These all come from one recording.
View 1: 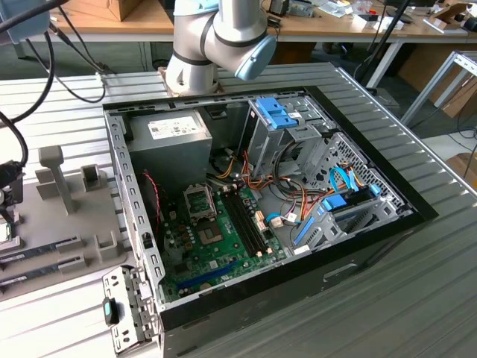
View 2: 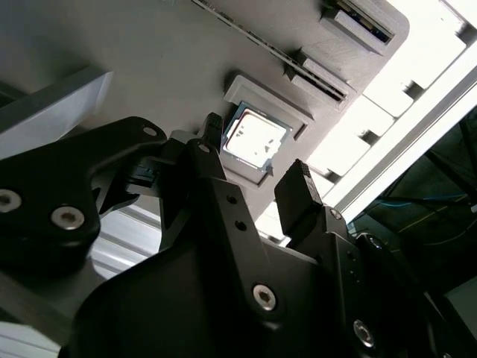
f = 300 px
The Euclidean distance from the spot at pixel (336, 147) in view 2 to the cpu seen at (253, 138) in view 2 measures 67 mm.
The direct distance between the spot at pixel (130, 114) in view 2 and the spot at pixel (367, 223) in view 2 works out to 1295 mm.
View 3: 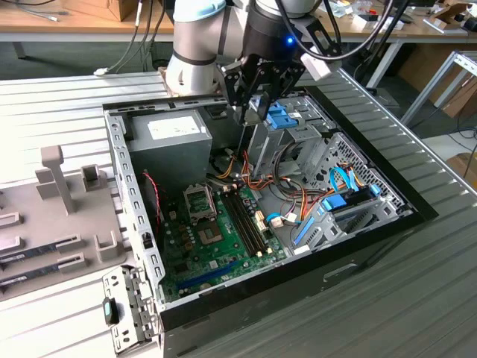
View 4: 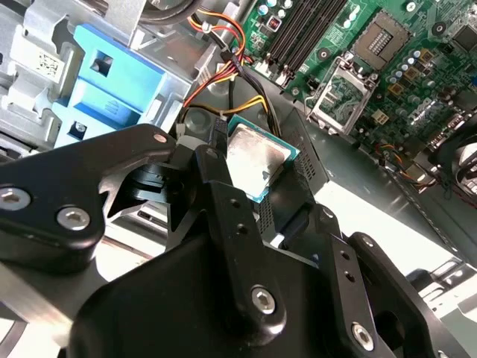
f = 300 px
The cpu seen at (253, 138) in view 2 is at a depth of 191 mm.
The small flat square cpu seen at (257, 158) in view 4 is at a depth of 148 mm.
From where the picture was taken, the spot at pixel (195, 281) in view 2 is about 69 mm away.
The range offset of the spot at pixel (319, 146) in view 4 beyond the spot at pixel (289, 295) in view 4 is 169 mm.
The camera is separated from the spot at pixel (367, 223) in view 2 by 1295 mm.
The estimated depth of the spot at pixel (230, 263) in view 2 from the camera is 68 mm.
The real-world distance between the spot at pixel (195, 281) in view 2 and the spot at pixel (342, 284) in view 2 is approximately 40 mm.
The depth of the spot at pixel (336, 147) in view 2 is 217 mm.
